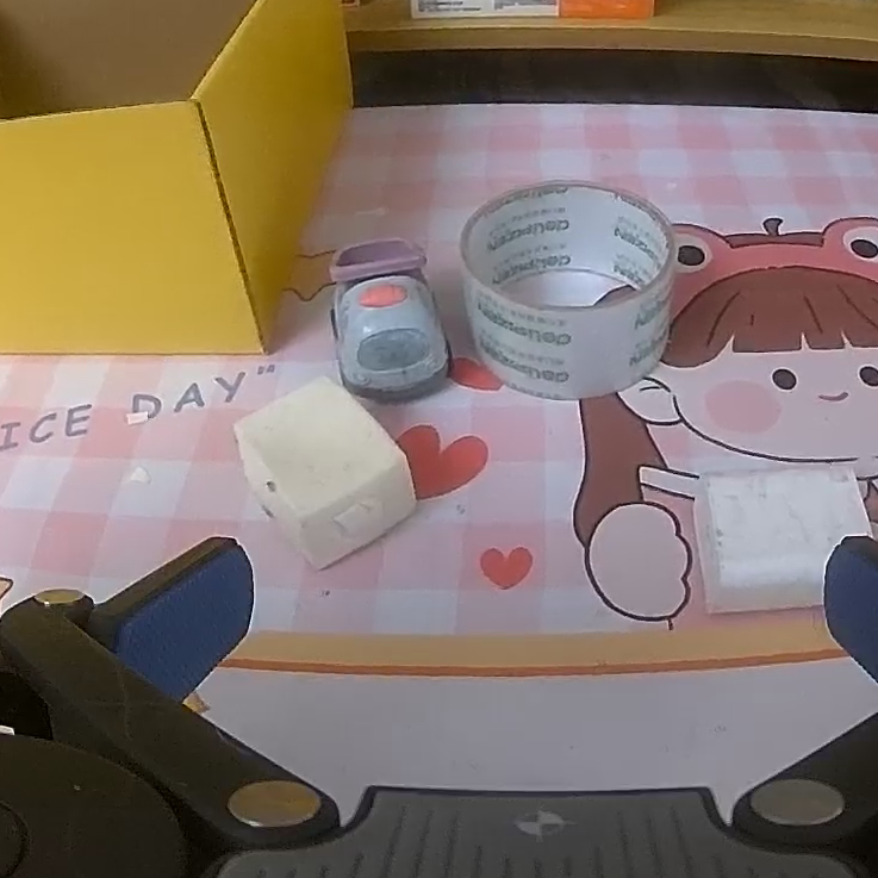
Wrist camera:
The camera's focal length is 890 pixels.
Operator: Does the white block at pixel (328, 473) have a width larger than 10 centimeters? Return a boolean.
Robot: False
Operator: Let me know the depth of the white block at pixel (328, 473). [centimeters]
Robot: Roughly 27.4 centimeters.
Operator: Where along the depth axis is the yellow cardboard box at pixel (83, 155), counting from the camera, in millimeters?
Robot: Roughly 285 millimeters.
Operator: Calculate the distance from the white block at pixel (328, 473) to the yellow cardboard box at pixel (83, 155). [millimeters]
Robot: Roughly 145 millimeters.
